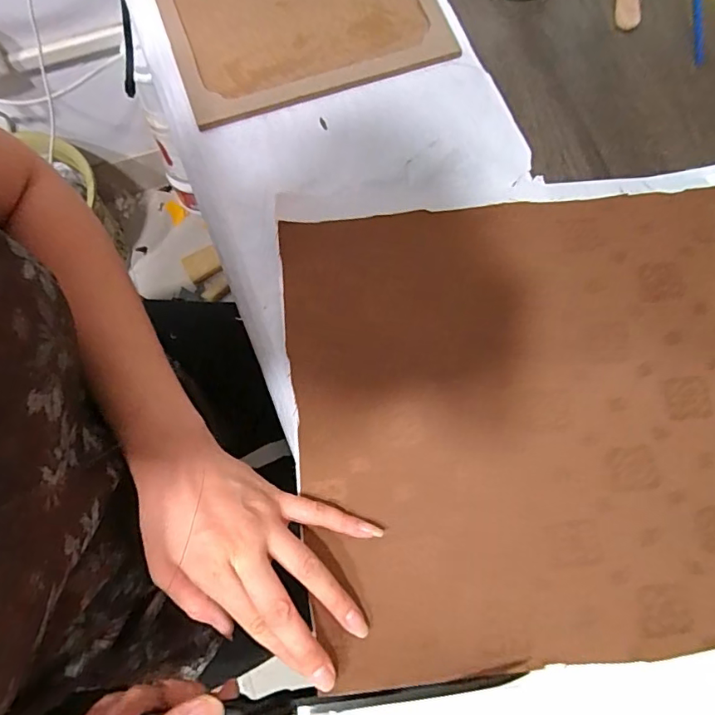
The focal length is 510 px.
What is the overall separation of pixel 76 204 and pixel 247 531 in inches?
10.01

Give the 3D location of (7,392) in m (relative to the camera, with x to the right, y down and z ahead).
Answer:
(-0.164, 0.016, 0.238)

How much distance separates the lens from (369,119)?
16.54 inches

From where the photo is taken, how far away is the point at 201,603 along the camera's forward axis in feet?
1.095

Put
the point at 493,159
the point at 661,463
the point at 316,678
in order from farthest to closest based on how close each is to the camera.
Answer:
the point at 493,159 → the point at 661,463 → the point at 316,678

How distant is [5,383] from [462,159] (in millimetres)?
347

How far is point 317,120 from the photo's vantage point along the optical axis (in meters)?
0.421

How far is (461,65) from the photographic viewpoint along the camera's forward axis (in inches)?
16.93

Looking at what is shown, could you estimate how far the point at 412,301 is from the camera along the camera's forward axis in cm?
39.0

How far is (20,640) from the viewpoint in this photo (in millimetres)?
233

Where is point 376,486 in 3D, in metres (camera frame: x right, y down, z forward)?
(0.013, 0.088, 0.354)

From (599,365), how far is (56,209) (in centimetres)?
39.9

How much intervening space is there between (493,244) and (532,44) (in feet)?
0.641

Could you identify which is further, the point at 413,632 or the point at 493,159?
the point at 493,159

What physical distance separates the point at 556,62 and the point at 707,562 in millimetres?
404

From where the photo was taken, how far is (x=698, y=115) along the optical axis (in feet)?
1.387

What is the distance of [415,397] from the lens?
371mm

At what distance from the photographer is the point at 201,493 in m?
0.324

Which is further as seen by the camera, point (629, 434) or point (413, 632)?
point (629, 434)

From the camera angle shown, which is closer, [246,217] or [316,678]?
[316,678]

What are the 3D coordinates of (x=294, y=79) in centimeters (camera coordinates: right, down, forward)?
(-5.3, -23.3, 42.2)

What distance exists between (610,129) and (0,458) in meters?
0.480

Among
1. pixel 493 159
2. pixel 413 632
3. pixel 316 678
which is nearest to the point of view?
pixel 316 678
